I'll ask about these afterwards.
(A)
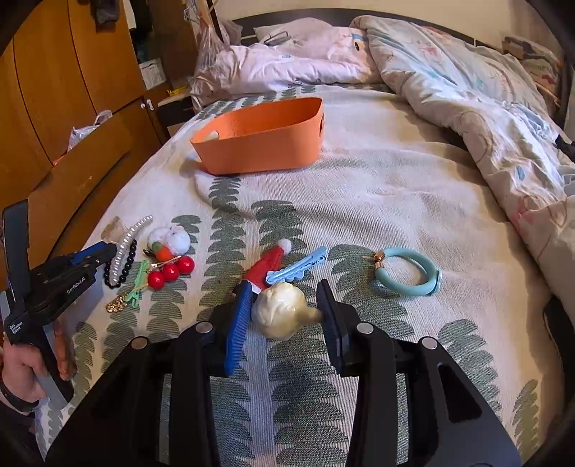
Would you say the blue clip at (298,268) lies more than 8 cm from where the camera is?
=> Yes
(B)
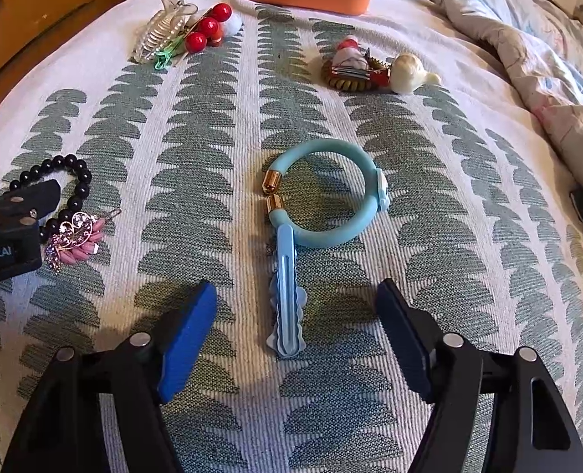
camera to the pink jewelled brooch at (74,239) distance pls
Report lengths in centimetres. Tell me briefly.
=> 11.1 cm.
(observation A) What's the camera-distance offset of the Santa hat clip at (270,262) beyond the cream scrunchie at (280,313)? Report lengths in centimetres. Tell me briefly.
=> The Santa hat clip at (270,262) sits 7.6 cm further back.
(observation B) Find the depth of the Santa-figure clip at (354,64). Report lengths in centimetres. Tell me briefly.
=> Maybe 18.1 cm.
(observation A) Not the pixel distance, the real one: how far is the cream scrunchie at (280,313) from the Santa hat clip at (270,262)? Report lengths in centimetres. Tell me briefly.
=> Just about 7.8 cm.
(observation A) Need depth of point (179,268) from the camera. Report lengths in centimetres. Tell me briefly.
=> It's 21.0 cm away.
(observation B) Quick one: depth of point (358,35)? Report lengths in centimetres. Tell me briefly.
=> It's about 24.4 cm away.
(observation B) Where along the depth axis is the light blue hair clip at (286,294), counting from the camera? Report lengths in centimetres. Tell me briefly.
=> The light blue hair clip at (286,294) sits about 11.5 cm away.
